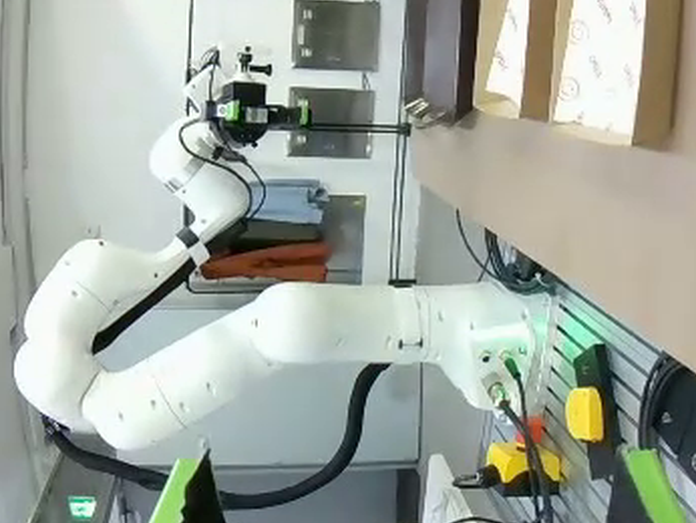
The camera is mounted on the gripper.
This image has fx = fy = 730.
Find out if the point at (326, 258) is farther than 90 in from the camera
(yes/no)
Yes.

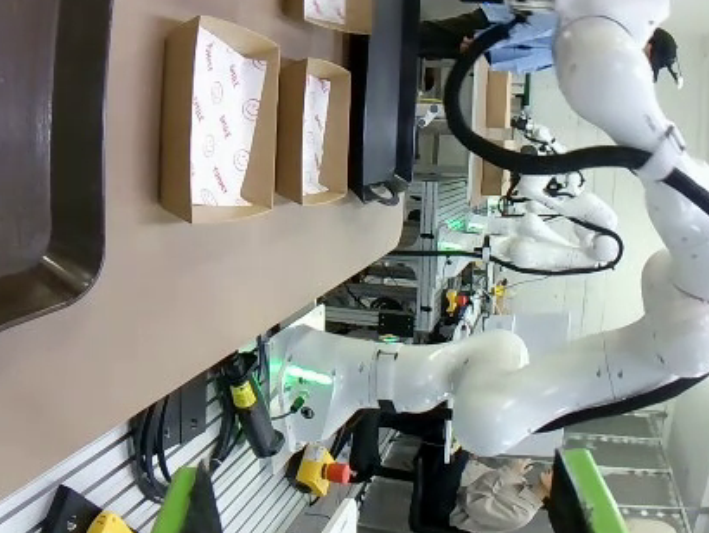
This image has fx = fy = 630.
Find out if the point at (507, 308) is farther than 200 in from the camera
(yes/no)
No.

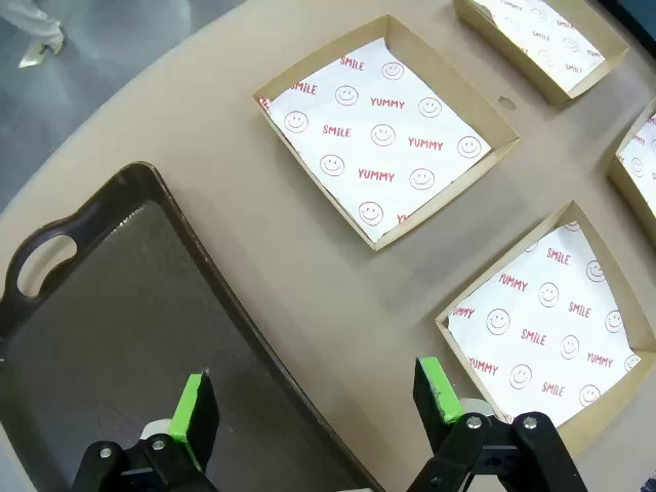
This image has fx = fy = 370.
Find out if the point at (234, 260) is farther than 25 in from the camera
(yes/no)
No.

